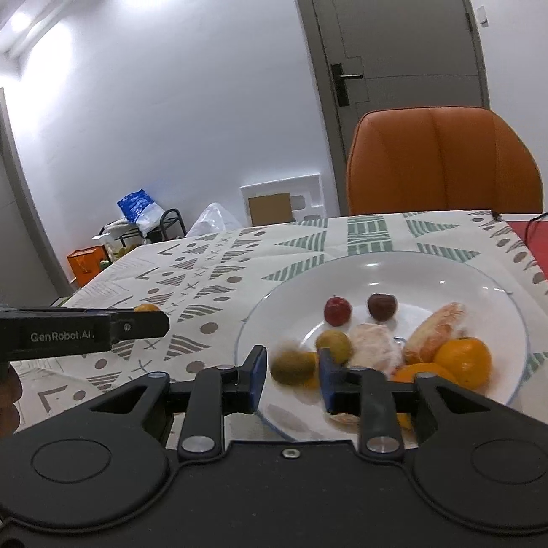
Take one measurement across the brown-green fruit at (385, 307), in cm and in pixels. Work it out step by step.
Physical size ≈ 2.4 cm
Edge pixels: (367, 307), (396, 307)
Apparent size = 396 - 367 = 29 px
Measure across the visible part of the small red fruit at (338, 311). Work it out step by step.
Physical size ≈ 2.3 cm
Edge pixels: (324, 308), (350, 315)
Apparent size = sqrt((350 - 324)^2 + (315 - 308)^2) = 27 px
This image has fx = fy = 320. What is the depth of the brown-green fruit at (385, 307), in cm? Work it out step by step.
Distance = focal length * physical size / apparent size = 320 * 2.4 / 29 = 26.5 cm
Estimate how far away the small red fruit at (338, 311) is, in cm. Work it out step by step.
Distance = focal length * physical size / apparent size = 320 * 2.3 / 27 = 27.3 cm
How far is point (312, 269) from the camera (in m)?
0.289
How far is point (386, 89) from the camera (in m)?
1.294
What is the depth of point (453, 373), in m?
0.161
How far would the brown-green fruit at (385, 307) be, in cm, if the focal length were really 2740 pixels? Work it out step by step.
Distance = focal length * physical size / apparent size = 2740 * 2.4 / 29 = 226.8 cm
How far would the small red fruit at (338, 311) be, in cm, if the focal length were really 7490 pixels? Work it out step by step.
Distance = focal length * physical size / apparent size = 7490 * 2.3 / 27 = 638.0 cm
